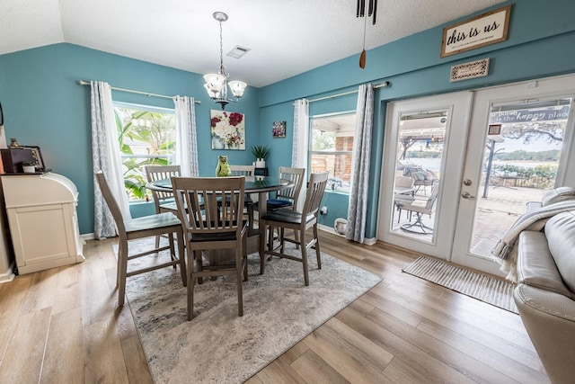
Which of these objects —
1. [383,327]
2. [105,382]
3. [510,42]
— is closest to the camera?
[105,382]

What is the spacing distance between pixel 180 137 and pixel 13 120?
1.76 metres

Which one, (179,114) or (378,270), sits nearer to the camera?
(378,270)

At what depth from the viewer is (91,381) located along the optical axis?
4.00ft

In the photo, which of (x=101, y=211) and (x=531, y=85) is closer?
(x=531, y=85)

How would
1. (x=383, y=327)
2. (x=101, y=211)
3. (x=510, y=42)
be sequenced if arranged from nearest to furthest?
1. (x=383, y=327)
2. (x=510, y=42)
3. (x=101, y=211)

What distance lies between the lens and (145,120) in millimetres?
3607

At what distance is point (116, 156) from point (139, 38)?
1.52 metres

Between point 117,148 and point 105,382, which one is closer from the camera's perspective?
point 105,382

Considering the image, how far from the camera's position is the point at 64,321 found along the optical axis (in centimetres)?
165

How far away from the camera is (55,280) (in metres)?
2.17

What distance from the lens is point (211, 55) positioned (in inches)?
125

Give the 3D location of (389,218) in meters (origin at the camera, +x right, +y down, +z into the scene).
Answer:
(1.40, 0.36, 3.18)

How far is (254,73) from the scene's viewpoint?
152 inches

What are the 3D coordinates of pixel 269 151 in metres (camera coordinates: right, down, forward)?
(-0.35, -0.81, 4.65)

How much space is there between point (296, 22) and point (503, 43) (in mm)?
1880

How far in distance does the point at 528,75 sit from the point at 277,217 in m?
2.51

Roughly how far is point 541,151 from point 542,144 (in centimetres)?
6

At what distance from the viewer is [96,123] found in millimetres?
3000

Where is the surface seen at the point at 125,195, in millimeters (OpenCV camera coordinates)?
(-2313, 51, 3295)

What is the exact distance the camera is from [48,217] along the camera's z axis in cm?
231

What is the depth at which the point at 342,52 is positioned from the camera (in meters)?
3.02

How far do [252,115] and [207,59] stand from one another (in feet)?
4.77
